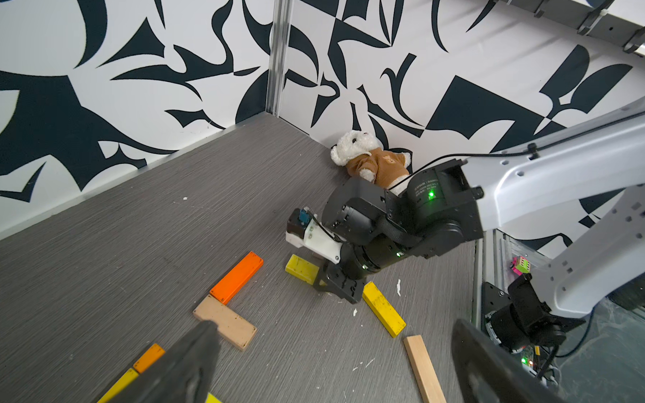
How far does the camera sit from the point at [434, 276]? The point at [434, 276] sits about 53 centimetres away.
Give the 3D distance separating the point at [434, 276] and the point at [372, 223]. Estimated: 34 centimetres.
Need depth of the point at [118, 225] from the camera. Depth: 43 centimetres.
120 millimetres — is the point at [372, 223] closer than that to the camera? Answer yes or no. No
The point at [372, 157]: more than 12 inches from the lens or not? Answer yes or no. Yes
